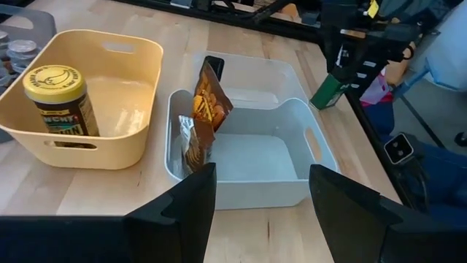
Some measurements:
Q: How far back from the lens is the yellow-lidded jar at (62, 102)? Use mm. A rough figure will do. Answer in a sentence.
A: The yellow-lidded jar at (62, 102) sits about 225 mm away.
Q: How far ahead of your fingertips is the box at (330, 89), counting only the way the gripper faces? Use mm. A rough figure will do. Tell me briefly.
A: 355 mm ahead.
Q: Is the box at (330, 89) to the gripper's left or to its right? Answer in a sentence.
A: Pretty sure it's right.
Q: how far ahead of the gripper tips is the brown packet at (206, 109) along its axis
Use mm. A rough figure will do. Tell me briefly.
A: 175 mm.
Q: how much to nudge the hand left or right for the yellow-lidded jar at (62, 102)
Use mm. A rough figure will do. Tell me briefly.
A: Looks like 177 mm left.
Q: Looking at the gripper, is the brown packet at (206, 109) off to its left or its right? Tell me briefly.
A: Should be left.
